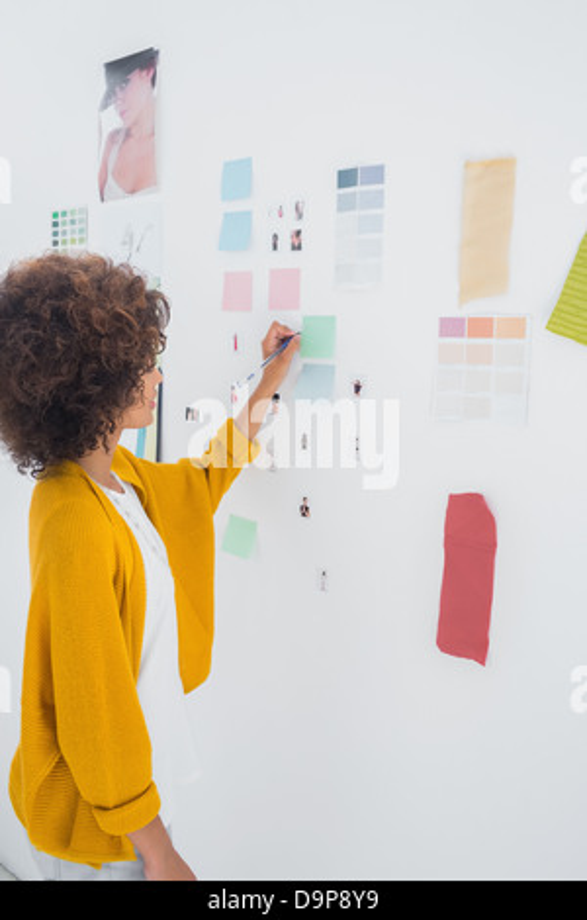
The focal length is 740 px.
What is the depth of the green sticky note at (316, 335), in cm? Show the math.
Edge pixels: (318, 315), (318, 359)
Actual size ≈ 7.0 cm
Size in the image = 359 − 315 = 44 px
Distance = focal length × actual size ÷ size in the image = 740 × 7.0 ÷ 44 = 117.7 cm
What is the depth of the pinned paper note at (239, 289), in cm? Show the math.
Edge pixels: (237, 271), (237, 312)
Actual size ≈ 6.9 cm
Size in the image = 312 − 271 = 41 px
Distance = focal length × actual size ÷ size in the image = 740 × 6.9 ÷ 41 = 124.5 cm
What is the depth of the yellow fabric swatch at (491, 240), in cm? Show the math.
Edge pixels: (491, 158), (482, 299)
Actual size ≈ 18.9 cm
Size in the image = √((491 − 482)² + (299 − 158)²) = 141 px
Distance = focal length × actual size ÷ size in the image = 740 × 18.9 ÷ 141 = 99.2 cm
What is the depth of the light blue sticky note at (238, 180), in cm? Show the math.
Edge pixels: (237, 159), (236, 201)
Actual size ≈ 6.9 cm
Size in the image = √((237 − 236)² + (201 − 159)²) = 42 px
Distance = focal length × actual size ÷ size in the image = 740 × 6.9 ÷ 42 = 121.6 cm
